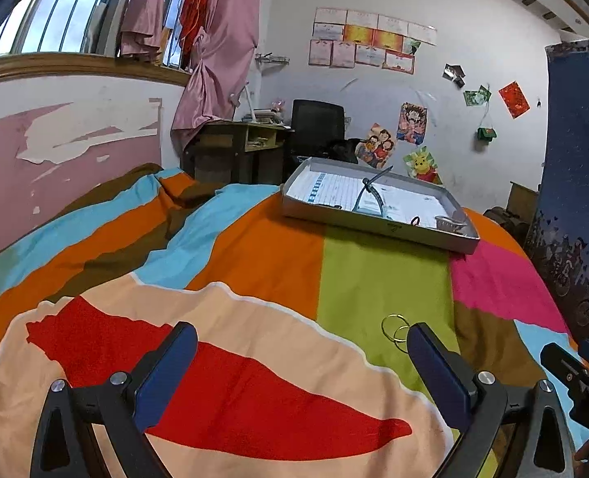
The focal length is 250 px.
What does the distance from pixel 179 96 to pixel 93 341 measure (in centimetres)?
127.0

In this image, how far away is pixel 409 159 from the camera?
79.44 inches

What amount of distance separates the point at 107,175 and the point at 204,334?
876mm

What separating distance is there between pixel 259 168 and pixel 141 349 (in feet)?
7.368

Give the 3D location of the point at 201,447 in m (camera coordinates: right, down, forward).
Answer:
(-0.072, 0.154, 0.130)

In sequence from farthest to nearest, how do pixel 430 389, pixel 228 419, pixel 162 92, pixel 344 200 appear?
1. pixel 162 92
2. pixel 344 200
3. pixel 228 419
4. pixel 430 389

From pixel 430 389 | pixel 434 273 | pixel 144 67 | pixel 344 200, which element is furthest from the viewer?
pixel 144 67

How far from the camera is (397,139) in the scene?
1981 millimetres

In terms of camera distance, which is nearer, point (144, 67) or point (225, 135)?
point (144, 67)

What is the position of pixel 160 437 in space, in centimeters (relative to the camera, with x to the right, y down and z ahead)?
(-10.6, 15.1, 12.9)

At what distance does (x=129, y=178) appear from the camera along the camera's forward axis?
0.823 meters

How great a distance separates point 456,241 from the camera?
34.8 centimetres

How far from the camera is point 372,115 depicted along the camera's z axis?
195.5cm

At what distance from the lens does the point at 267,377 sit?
0.668 ft

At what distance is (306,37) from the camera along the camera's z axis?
1.771 meters

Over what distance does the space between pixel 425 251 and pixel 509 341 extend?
208 millimetres

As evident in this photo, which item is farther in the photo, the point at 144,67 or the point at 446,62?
the point at 446,62

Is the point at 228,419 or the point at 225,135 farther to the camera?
the point at 225,135

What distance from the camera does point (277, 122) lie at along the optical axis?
1.855 m

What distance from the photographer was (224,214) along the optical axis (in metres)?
0.491

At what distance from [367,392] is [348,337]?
0.073 m

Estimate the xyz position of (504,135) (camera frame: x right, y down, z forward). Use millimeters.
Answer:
(2004, -1047, 1649)

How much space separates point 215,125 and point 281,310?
1.117 meters
